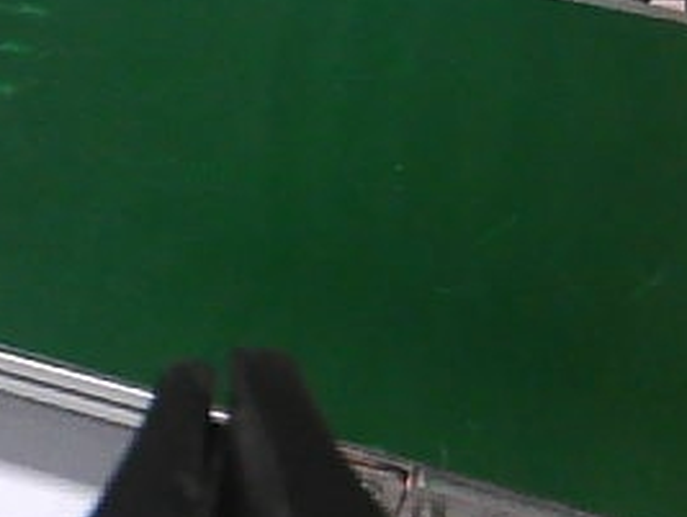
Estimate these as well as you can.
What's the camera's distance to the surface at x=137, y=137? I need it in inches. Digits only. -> 13
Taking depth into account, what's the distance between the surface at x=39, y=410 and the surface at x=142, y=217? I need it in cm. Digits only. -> 5
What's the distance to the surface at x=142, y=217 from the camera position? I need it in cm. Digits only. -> 31
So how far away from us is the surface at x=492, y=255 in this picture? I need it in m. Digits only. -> 0.32
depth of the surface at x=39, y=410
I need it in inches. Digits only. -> 12
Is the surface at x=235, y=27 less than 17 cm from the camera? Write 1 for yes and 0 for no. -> 0
